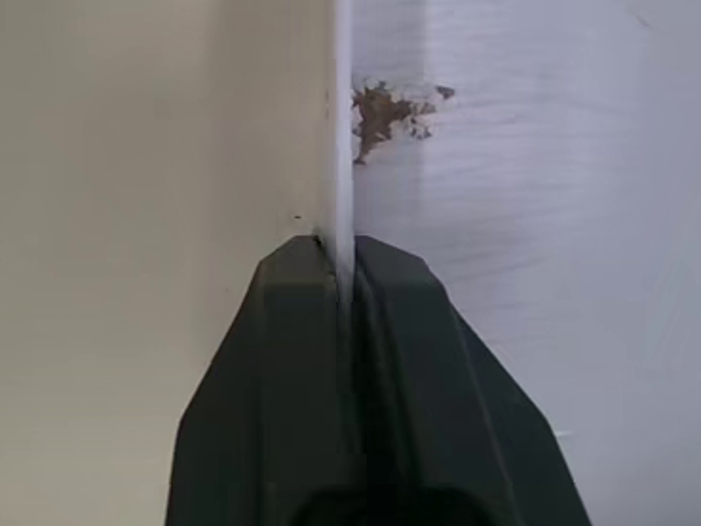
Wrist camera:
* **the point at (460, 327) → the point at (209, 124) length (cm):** 5.3
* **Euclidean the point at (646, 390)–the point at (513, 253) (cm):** 2.7
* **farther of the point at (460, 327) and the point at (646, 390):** point at (646, 390)
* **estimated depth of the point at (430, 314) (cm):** 7.4
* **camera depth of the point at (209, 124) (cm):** 10.8
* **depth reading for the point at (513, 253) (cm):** 11.4
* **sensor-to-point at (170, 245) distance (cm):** 10.9
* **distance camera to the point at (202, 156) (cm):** 10.9
